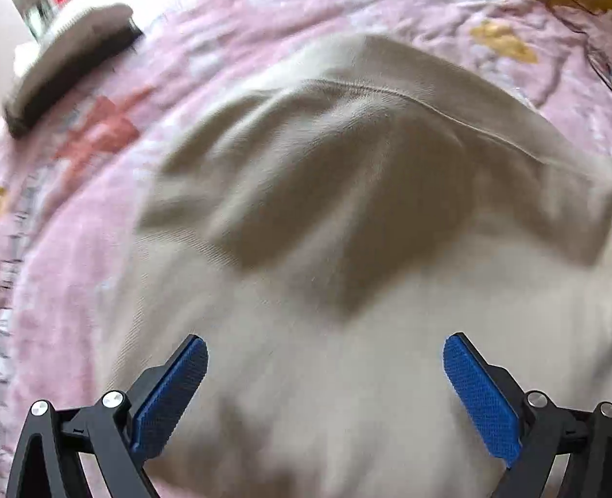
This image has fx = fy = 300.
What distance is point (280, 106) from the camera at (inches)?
6.7 in.

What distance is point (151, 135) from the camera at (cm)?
27.5 cm.

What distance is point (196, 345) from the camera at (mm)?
103 mm.

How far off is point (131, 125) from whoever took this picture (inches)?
11.3 in.

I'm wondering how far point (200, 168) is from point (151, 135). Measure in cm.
15.2 cm.

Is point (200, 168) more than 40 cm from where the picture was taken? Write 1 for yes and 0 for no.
0

